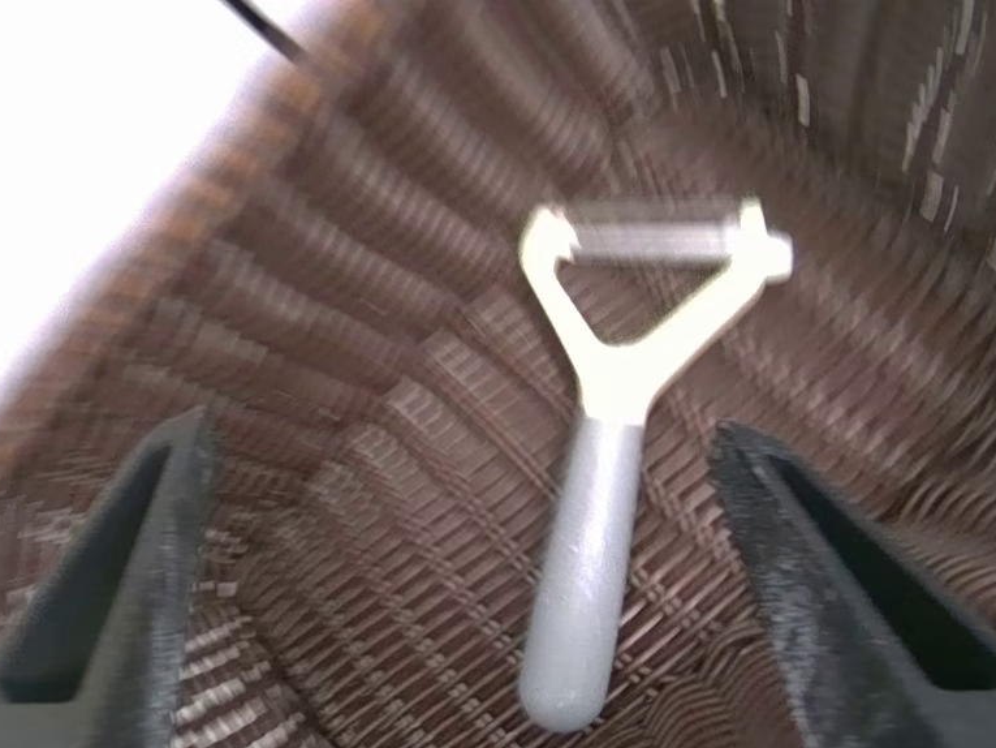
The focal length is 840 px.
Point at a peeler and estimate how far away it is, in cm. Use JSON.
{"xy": [613, 232], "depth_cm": 25.6}
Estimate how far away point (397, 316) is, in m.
0.257
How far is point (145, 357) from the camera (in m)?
0.216
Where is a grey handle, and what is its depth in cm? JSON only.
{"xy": [573, 620], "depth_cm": 22.3}
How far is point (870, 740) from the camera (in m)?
0.084
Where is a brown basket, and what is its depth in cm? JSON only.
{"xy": [978, 145], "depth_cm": 18.6}
